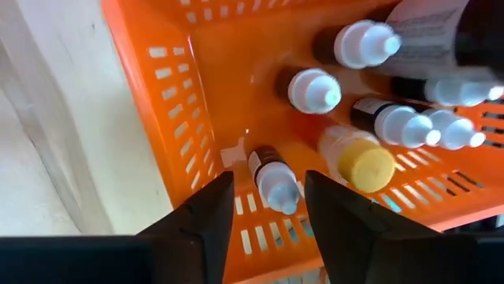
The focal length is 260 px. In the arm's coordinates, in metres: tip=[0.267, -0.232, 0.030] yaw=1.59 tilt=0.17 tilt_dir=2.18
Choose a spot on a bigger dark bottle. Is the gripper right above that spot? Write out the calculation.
Bigger dark bottle: pixel (450, 30)
Going straight down, the gripper lands at: (275, 185)
Gap right in the image ≈ 0.048 m
Gap up in the image ≈ 0.059 m
Image right, in the arm's axes = (cos(yaw), sin(yaw)) = (cos(1.59), sin(1.59)) = (-0.019, 1.000)
Image up, in the arm's axes = (-sin(yaw), cos(yaw)) = (-1.000, -0.019)
Move = gap right × image right + gap up × image up = 0.048 × (-0.019, 1.000) + 0.059 × (-1.000, -0.019) = (-0.060, 0.047) m
Goal = tip + move = (0.267, -0.232) + (-0.060, 0.047) = (0.207, -0.185) m
Length of the move = √((-0.060)² + 0.047²) = 0.076 m
Lined up (within 0.02 m)? 0.076 ≥ 0.02, so no
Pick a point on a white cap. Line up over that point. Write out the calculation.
White cap: pixel (366, 42)
Going straight down, the gripper lands at: (275, 185)
Gap right in the image ≈ 0.030 m
Gap up in the image ≈ 0.056 m
Image right, in the arm's axes = (cos(yaw), sin(yaw)) = (cos(1.59), sin(1.59)) = (-0.019, 1.000)
Image up, in the arm's axes = (-sin(yaw), cos(yaw)) = (-1.000, -0.019)
Move = gap right × image right + gap up × image up = 0.030 × (-0.019, 1.000) + 0.056 × (-1.000, -0.019) = (-0.057, 0.029) m
Goal = tip + move = (0.267, -0.232) + (-0.057, 0.029) = (0.210, -0.203) m
Length of the move = √((-0.057)² + 0.029²) = 0.064 m
Already lined up (within 0.02 m)? 0.064 ≥ 0.02, so no
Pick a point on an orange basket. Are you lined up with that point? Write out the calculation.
Orange basket: pixel (205, 50)
Going straight down, the gripper lands at: (275, 185)
Gap right in the image ≈ -0.028 m
Gap up in the image ≈ 0.057 m
Image right, in the arm's axes = (cos(yaw), sin(yaw)) = (cos(1.59), sin(1.59)) = (-0.019, 1.000)
Image up, in the arm's axes = (-sin(yaw), cos(yaw)) = (-1.000, -0.019)
Move = gap right × image right + gap up × image up = -0.028 × (-0.019, 1.000) + 0.057 × (-1.000, -0.019) = (-0.056, -0.029) m
Goal = tip + move = (0.267, -0.232) + (-0.056, -0.029) = (0.211, -0.261) m
Length of the move = √((-0.056)² + (-0.029)²) = 0.063 m
Lined up (within 0.02 m)? 0.063 ≥ 0.02, so no
